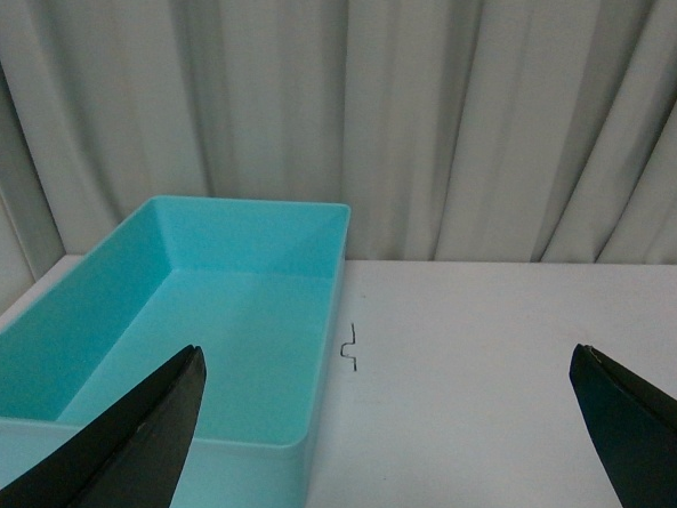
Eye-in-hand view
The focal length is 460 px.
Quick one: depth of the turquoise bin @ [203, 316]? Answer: It's 513 millimetres away.
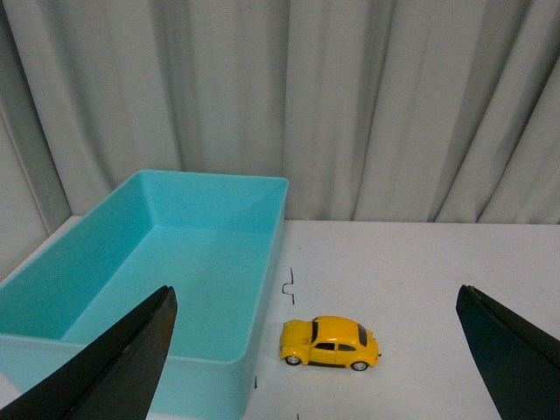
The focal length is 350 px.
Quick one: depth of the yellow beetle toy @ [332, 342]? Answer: It's 355 millimetres away.
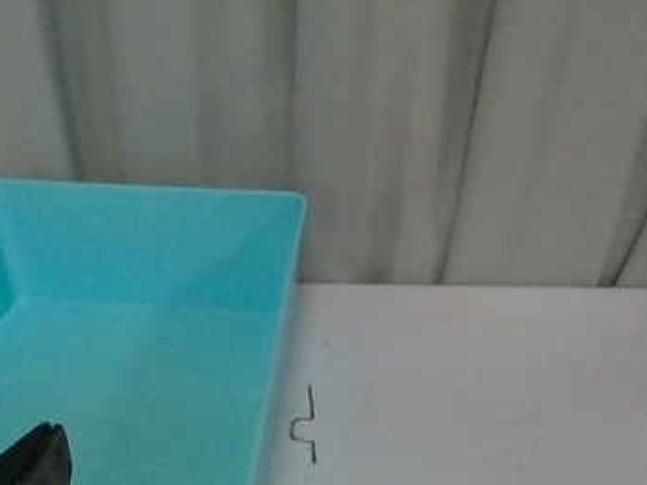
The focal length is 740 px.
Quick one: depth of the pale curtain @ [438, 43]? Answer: It's 508 millimetres away.
